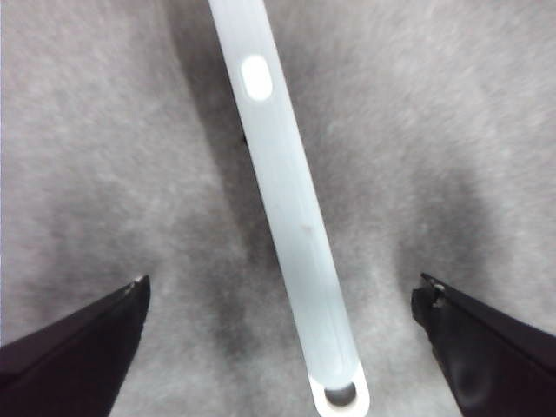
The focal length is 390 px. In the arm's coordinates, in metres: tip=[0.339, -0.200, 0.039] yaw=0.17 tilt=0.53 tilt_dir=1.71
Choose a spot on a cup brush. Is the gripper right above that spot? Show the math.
Cup brush: pixel (287, 217)
Going straight down, the gripper lands at: (286, 300)
Offset right in the image: about 0.001 m
Offset up in the image: about 0.028 m
Image right, in the arm's axes = (cos(yaw), sin(yaw)) = (cos(0.17), sin(0.17)) = (0.986, 0.169)
Image up, in the arm's axes = (-sin(yaw), cos(yaw)) = (-0.169, 0.986)
Move = offset right * image right + offset up * image up = 0.001 * (0.986, 0.169) + 0.028 * (-0.169, 0.986) = (-0.004, 0.028) m
New position = tip + move = (0.339, -0.200) + (-0.004, 0.028) = (0.335, -0.172) m
Distance to move = sqrt((-0.004)^2 + 0.028^2) = 0.028 m
Lined up (within 0.02 m)? 0.028 >= 0.02, so no
